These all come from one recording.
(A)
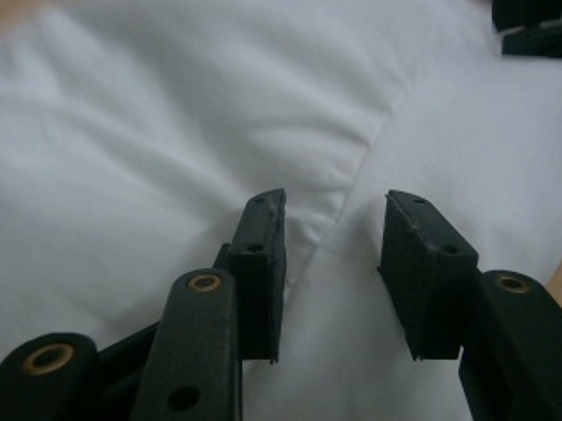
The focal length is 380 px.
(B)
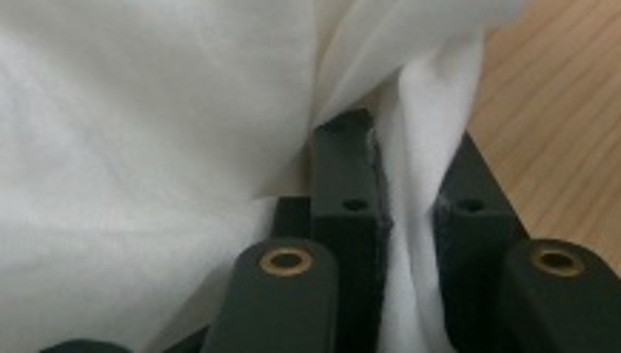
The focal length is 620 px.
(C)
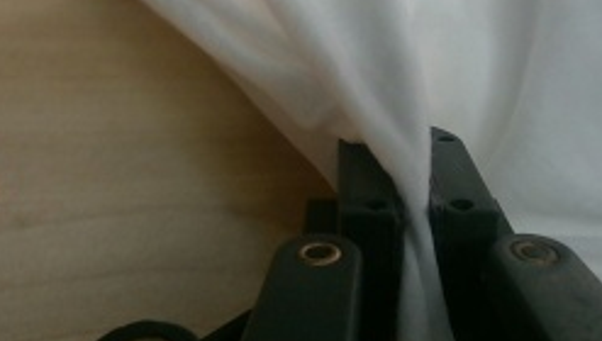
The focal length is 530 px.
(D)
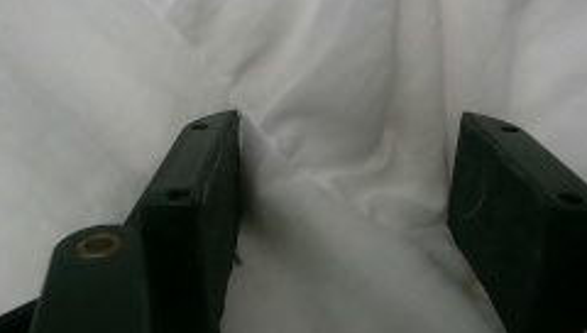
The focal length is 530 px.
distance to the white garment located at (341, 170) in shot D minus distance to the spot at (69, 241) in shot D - 6.6 centimetres.
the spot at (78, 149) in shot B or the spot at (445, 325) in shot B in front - The spot at (445, 325) in shot B.
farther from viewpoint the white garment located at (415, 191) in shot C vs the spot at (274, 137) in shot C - The spot at (274, 137) in shot C.
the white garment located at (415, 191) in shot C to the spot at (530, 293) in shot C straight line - 2.7 centimetres.
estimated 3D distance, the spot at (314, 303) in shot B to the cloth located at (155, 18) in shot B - 7.5 centimetres.
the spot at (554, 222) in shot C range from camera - 11.9 centimetres.
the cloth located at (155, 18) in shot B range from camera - 11.8 centimetres.
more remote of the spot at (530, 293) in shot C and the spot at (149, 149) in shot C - The spot at (149, 149) in shot C.
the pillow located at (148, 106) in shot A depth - 14.6 centimetres.
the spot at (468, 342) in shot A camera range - 7.4 centimetres.
